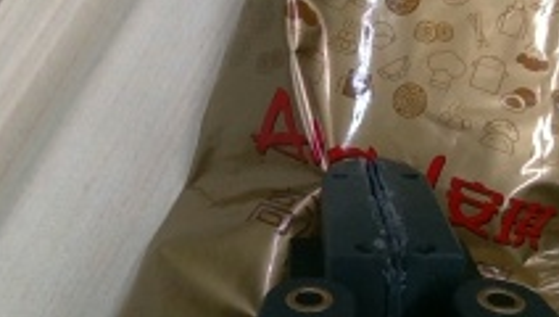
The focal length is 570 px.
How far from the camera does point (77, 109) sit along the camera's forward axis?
0.13 m

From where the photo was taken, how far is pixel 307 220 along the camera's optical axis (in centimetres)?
8.9

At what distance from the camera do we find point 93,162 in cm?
13.0

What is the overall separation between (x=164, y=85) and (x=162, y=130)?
0.01 metres

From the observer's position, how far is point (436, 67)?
94 mm

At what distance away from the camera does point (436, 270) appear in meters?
0.07

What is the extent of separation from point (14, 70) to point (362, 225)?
0.10 meters

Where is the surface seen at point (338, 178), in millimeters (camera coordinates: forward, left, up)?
(90, -10, -3)

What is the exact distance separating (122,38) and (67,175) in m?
0.04

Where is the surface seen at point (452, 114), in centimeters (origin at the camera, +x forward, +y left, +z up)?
(9.3, -2.9, 0.7)

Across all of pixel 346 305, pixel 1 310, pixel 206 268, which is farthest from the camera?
pixel 1 310

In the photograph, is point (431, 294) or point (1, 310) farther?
point (1, 310)

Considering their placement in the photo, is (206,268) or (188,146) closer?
(206,268)

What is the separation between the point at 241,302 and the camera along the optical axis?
85 mm

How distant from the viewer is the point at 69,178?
5.09 inches

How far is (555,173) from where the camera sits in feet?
0.30

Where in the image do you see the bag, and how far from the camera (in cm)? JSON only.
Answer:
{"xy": [446, 25], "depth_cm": 9.5}

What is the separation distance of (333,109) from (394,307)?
0.04 meters
